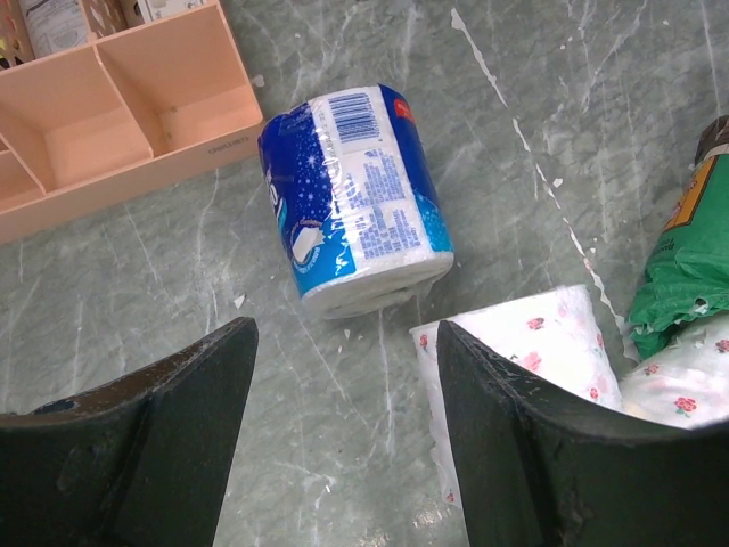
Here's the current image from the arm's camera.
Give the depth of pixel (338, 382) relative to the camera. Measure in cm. about 33.0 cm
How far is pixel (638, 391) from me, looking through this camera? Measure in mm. about 263 mm
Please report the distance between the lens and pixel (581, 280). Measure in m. about 0.342 m
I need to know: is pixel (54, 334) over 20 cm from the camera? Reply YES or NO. YES
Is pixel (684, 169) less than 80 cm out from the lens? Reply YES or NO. YES
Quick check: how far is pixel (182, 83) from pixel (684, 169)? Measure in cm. about 40.2 cm
